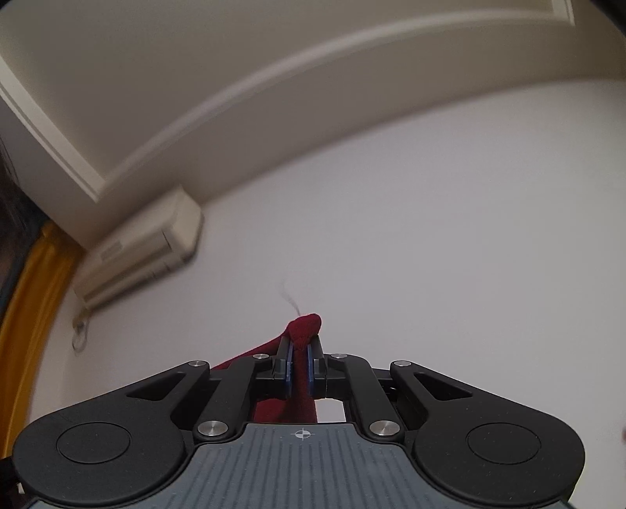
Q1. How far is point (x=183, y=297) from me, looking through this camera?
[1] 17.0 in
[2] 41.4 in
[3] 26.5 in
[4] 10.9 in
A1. [2]

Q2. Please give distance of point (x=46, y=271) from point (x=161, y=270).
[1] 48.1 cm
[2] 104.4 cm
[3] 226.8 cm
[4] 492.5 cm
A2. [2]

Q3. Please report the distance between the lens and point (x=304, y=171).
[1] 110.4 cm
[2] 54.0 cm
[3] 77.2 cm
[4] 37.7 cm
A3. [1]

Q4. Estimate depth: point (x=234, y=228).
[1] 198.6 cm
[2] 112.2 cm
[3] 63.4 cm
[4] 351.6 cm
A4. [2]

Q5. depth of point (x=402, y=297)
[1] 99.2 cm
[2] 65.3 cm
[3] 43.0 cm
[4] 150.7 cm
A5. [2]

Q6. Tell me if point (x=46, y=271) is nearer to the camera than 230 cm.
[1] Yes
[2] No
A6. [1]

